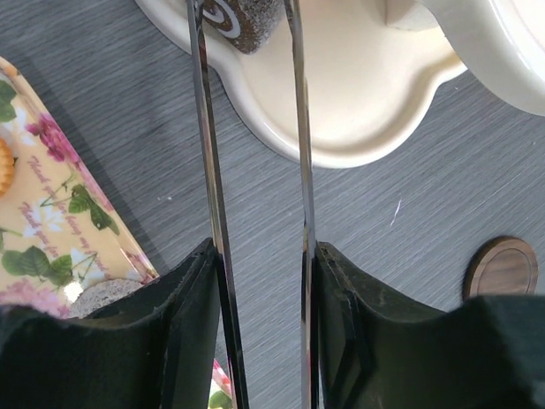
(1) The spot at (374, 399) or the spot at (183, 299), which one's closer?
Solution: the spot at (374, 399)
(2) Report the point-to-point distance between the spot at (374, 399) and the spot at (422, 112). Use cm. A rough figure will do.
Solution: 24 cm
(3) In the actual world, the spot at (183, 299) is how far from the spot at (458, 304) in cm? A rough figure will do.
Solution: 31 cm
